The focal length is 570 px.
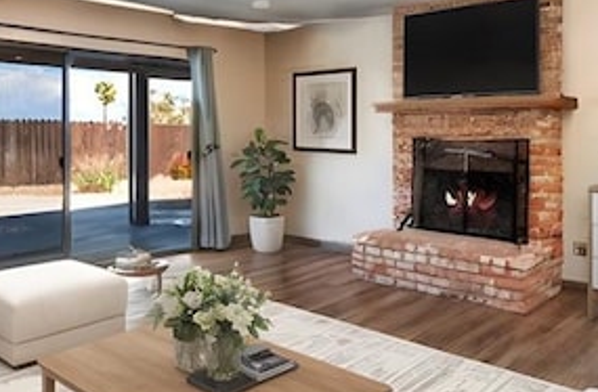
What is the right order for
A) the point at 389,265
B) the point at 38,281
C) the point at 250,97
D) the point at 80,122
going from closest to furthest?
the point at 38,281 → the point at 389,265 → the point at 80,122 → the point at 250,97

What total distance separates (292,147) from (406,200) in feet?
5.87

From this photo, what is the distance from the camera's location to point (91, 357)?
9.12 ft

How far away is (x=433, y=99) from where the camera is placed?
491cm

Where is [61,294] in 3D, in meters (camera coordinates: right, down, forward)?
(-1.31, 0.53, 3.74)

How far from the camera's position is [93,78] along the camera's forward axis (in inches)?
229

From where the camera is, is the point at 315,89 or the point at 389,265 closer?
the point at 389,265

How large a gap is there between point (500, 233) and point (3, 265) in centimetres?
419

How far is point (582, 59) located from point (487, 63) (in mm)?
787

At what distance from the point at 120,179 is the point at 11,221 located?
0.98m

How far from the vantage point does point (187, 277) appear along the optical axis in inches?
95.9

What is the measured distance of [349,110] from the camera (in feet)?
19.5

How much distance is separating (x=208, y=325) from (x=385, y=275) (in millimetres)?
2853

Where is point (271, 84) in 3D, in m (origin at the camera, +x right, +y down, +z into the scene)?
(-0.28, -1.35, 6.82)

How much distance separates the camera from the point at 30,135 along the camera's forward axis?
549 centimetres

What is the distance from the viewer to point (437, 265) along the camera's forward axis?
4.50 meters

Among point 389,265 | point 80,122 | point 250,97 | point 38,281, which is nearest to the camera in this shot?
point 38,281

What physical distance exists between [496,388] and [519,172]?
2071mm

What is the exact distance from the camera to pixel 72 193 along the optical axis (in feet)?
18.8

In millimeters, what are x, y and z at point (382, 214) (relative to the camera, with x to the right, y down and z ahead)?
(893, 177, 5794)

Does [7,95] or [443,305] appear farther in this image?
[7,95]

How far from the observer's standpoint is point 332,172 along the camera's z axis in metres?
6.24
